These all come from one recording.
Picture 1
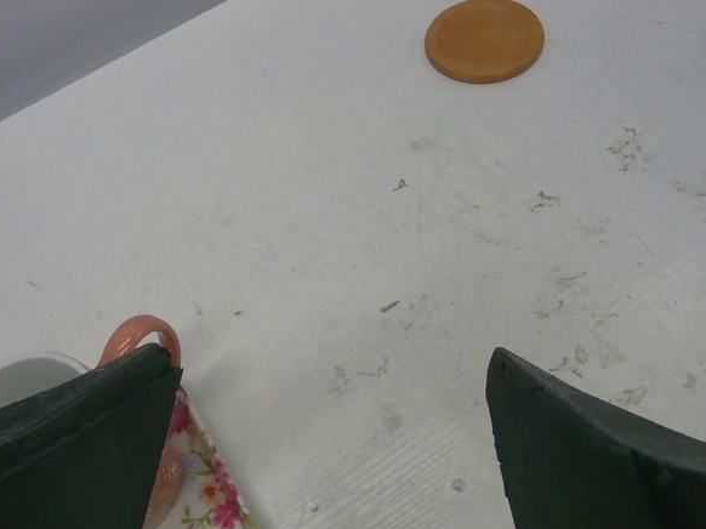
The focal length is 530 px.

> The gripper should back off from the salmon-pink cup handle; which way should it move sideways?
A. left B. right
B. right
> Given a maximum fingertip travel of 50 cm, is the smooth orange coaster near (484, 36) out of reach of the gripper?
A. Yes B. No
B. No
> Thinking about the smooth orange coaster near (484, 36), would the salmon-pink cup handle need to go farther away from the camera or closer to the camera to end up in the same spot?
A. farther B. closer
A. farther
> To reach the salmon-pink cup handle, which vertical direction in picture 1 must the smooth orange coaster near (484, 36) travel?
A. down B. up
A. down
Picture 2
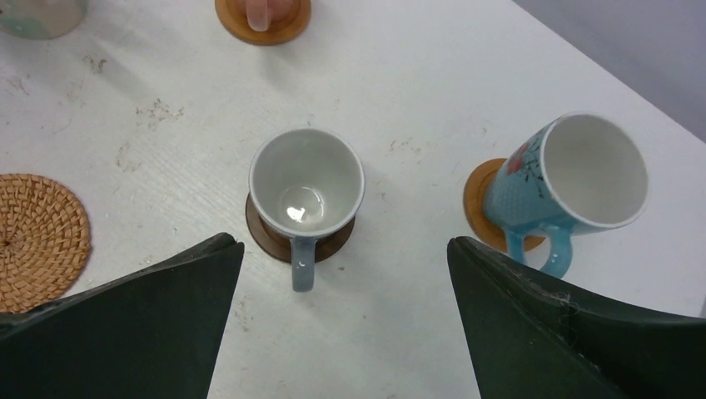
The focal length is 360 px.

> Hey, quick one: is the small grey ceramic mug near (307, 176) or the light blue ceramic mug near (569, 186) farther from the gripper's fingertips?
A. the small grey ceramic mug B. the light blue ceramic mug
B. the light blue ceramic mug
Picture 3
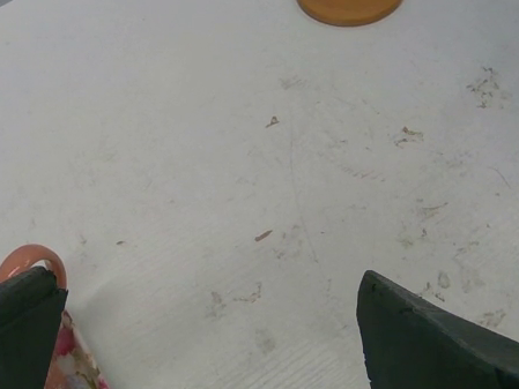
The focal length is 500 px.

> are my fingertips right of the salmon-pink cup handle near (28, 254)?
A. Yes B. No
A. Yes
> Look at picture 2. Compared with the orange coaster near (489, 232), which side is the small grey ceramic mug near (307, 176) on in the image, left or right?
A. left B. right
A. left
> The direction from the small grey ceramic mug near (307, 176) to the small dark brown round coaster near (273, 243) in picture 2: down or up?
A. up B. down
B. down
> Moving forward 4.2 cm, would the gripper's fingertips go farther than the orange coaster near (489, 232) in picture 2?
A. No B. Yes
A. No
